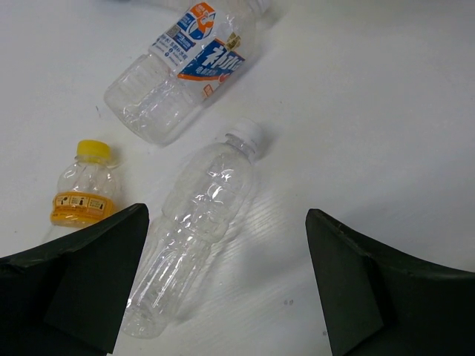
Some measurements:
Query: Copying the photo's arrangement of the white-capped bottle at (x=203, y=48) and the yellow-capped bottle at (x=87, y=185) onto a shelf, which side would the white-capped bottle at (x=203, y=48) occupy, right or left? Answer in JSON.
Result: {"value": "right"}
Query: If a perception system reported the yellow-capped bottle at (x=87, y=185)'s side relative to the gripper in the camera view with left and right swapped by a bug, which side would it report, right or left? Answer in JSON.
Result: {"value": "right"}
